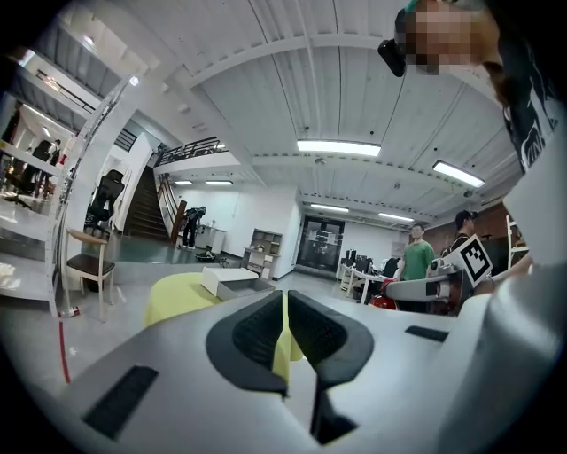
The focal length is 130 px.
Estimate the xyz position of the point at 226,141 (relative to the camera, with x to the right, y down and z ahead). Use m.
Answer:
(-1.121, -1.640, 2.202)

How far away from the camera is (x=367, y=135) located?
1676 millimetres

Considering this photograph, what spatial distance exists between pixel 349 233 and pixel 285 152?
164.31 inches

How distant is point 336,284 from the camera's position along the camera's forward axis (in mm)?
4494

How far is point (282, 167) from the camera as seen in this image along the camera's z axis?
3.223 metres

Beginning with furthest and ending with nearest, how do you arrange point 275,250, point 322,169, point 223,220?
point 223,220 → point 275,250 → point 322,169

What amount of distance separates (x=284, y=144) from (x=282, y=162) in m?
0.432

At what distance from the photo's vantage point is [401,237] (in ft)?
15.448

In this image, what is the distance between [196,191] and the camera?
488.8 cm

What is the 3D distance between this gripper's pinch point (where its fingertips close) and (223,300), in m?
0.465

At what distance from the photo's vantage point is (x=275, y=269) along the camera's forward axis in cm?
357.7

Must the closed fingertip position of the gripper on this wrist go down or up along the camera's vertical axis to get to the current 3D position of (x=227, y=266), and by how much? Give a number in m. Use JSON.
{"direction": "down", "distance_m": 0.877}

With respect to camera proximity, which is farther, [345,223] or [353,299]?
[345,223]

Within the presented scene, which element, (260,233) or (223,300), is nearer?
(223,300)

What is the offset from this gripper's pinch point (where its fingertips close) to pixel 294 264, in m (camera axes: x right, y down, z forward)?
(0.401, 1.525, 5.284)

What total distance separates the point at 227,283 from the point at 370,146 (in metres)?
2.146

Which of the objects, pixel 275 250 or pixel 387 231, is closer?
pixel 275 250

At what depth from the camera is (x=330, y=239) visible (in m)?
5.320

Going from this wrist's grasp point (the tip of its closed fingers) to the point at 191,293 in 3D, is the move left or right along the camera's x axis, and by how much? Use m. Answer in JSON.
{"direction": "left", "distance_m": 0.367}

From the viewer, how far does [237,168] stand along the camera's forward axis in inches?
126.55

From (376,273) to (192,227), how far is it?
180.22 inches

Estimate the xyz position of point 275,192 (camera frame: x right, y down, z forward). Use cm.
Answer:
(-29.8, -104.9, 407.4)

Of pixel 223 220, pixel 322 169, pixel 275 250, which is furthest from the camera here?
pixel 223 220

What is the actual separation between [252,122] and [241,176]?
7.903ft

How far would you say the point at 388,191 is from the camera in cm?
299.7

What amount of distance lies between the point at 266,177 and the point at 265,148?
133.3 centimetres

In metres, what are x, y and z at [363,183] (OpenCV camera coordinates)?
(2.015, -1.088, 3.044)
